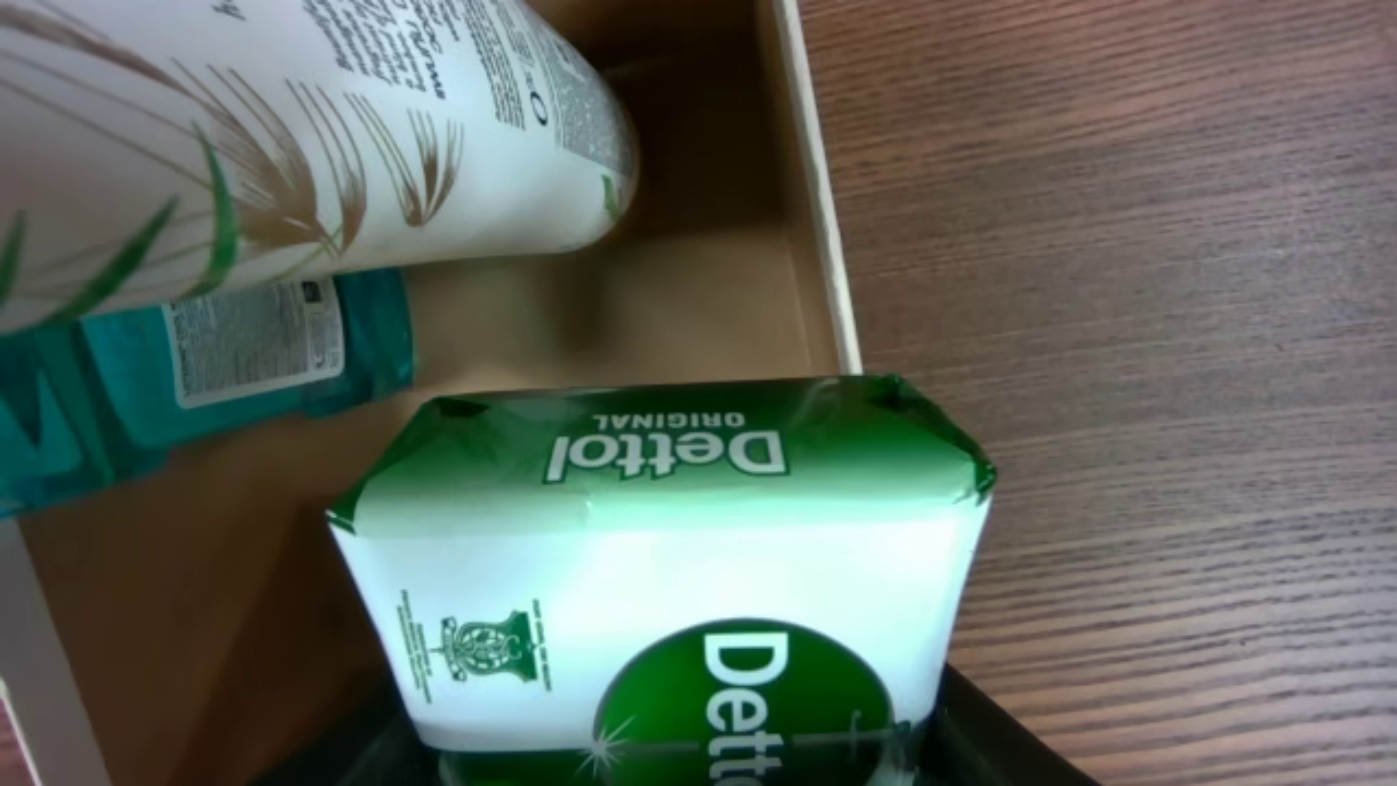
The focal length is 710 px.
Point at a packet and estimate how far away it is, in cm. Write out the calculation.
Position in the image: (658, 560)
Opposite edges: (364, 597), (966, 576)
Apparent size = √((966 - 364)² + (597 - 576)²) = 602 px
Physical size ≈ 5.2 cm
Distance = focal length · physical size / apparent size = 710 · 5.2 / 602 = 6.1 cm
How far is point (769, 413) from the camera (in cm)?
7.1
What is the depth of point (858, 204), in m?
0.213
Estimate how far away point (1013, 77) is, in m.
0.203
